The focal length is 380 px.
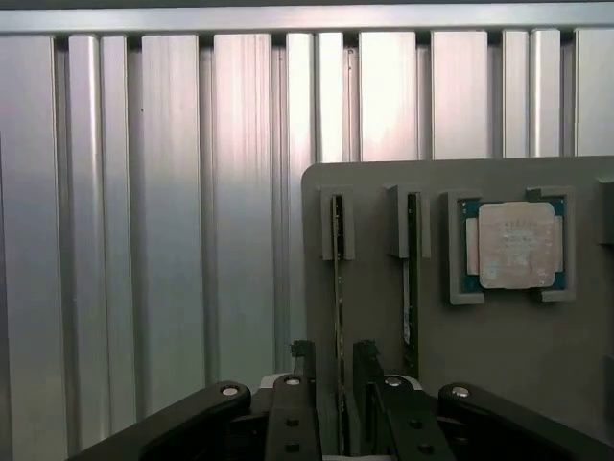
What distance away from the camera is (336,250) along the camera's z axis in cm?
17.6

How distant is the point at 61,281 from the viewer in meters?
0.211

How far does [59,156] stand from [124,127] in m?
0.041

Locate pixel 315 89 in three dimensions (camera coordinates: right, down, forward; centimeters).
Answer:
(0.5, -8.1, 20.9)

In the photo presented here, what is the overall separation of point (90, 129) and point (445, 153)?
0.197 meters

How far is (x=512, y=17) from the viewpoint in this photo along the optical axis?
0.207 meters

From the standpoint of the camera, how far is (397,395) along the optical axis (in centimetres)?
9.9

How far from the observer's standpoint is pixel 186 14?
0.681 feet

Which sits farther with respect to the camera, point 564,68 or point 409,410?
point 564,68

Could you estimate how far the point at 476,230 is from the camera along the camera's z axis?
0.189 m

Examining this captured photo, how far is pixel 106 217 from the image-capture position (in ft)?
0.689

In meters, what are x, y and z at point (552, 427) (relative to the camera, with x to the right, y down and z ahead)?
(0.054, 0.042, 0.082)

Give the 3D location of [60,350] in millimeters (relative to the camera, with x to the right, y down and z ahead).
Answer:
(-139, 65, 211)

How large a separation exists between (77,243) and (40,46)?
0.111 m

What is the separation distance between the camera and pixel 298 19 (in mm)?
207

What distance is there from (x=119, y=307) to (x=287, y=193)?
0.114 meters

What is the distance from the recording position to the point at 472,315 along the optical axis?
20.0cm

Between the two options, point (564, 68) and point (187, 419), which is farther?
point (564, 68)

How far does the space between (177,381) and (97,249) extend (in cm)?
8.7

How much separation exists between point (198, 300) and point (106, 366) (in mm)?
65
